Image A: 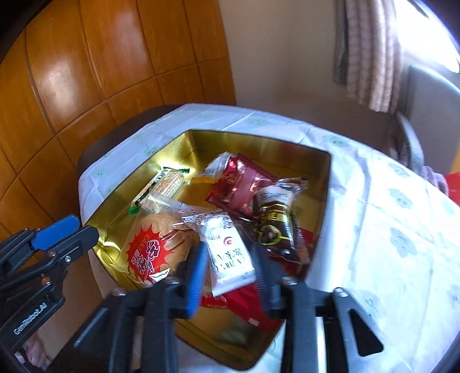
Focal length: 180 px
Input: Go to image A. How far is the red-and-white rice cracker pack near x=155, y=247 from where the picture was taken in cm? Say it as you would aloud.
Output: sixteen centimetres
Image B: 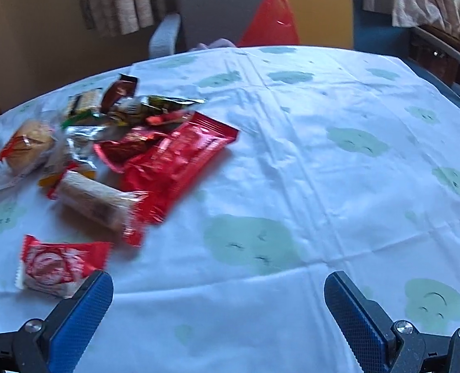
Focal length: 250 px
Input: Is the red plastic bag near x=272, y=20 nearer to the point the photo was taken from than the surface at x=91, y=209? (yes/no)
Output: no
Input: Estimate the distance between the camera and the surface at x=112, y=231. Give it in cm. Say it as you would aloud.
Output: eighteen centimetres
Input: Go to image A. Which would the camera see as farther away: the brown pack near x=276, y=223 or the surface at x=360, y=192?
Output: the surface at x=360, y=192
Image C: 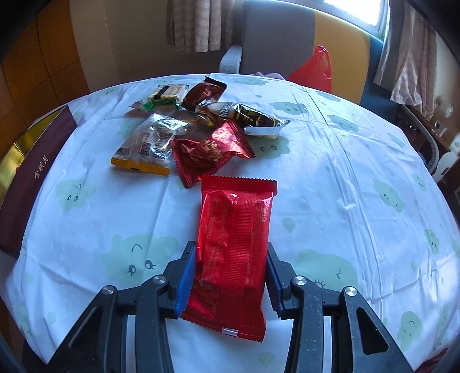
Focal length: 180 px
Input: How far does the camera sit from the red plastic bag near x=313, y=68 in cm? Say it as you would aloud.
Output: forty-three centimetres
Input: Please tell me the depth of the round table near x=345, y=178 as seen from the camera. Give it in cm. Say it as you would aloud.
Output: seventeen centimetres
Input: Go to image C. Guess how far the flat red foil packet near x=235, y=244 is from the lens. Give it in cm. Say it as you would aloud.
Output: eleven centimetres
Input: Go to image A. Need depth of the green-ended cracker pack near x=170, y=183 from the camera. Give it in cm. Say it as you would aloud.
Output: twenty-six centimetres
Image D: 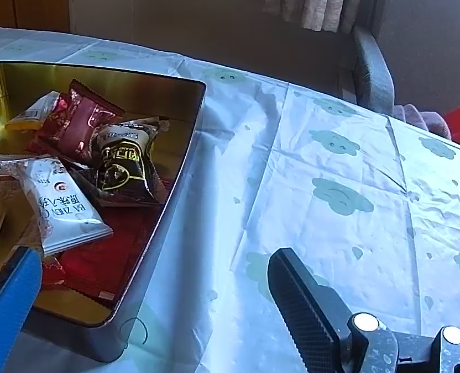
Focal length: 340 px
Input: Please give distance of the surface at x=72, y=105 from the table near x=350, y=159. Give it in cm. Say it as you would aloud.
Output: thirty-one centimetres
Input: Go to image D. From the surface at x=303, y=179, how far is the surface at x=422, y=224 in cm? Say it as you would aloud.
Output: fifteen centimetres
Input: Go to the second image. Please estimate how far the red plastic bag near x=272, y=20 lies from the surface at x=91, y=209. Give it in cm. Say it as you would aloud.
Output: sixty-five centimetres
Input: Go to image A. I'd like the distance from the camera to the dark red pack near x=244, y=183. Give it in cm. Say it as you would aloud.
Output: eighteen centimetres
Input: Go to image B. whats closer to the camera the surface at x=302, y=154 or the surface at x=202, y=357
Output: the surface at x=202, y=357
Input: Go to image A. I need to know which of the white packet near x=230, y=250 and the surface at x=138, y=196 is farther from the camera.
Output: the surface at x=138, y=196
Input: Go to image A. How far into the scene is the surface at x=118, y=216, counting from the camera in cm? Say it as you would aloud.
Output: twenty-six centimetres
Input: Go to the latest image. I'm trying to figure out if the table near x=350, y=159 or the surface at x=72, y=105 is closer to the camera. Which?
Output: the surface at x=72, y=105
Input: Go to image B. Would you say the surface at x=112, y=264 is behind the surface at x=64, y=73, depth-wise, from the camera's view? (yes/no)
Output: no
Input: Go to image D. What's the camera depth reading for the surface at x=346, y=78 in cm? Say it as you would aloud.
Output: one hundred twenty centimetres
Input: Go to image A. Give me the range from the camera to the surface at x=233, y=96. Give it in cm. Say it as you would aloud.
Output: one hundred fifty-eight centimetres
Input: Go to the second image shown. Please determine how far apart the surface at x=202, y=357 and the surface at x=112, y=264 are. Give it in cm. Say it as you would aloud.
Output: nine centimetres
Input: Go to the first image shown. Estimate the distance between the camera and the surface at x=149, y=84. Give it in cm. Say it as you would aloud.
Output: ninety-four centimetres
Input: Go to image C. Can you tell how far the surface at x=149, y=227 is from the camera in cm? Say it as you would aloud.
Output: thirteen centimetres
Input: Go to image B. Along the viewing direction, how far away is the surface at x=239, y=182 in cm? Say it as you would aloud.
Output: twenty-one centimetres
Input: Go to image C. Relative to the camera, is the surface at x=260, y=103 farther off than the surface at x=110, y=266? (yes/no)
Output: yes
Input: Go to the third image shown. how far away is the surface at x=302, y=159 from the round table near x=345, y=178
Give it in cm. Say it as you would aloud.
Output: six centimetres
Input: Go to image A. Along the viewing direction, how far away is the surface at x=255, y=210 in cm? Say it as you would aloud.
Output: nineteen centimetres
